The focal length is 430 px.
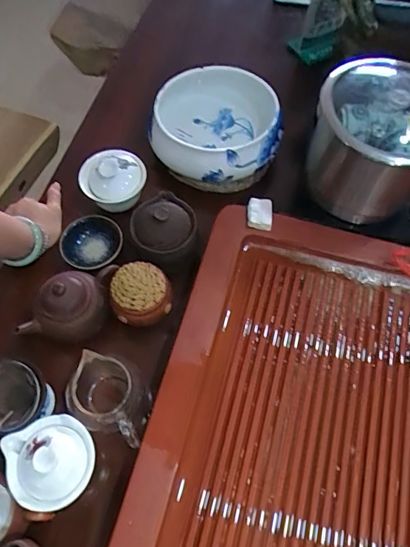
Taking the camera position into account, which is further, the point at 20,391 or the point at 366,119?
the point at 366,119

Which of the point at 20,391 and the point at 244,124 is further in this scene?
the point at 244,124

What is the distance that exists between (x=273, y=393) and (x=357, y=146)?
29.0cm

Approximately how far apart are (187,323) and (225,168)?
23.3 centimetres

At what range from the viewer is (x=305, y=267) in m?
0.58

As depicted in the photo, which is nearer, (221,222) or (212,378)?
(212,378)

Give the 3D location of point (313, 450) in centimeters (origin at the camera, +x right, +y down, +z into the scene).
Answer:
(11.9, 19.4, 47.3)

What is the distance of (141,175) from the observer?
615 mm

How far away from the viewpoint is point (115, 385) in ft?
1.77

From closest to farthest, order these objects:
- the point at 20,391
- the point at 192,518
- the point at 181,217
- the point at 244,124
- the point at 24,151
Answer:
1. the point at 192,518
2. the point at 20,391
3. the point at 181,217
4. the point at 244,124
5. the point at 24,151

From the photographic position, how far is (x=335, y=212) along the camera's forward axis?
602 mm

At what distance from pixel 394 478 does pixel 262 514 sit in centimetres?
14.9

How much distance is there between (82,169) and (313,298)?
1.175ft

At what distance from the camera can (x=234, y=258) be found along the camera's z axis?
0.57m

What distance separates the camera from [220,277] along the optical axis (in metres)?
0.56

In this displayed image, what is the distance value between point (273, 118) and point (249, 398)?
411 millimetres

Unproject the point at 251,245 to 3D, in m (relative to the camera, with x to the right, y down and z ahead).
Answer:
(0.063, -0.037, 0.582)

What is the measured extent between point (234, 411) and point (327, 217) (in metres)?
0.30

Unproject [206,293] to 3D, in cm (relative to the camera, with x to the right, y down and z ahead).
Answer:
(0.1, 2.6, 55.1)

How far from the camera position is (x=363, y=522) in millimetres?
450

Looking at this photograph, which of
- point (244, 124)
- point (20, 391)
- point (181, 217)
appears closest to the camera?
point (20, 391)

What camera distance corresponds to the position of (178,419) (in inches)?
18.63

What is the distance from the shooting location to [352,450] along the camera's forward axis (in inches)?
18.72
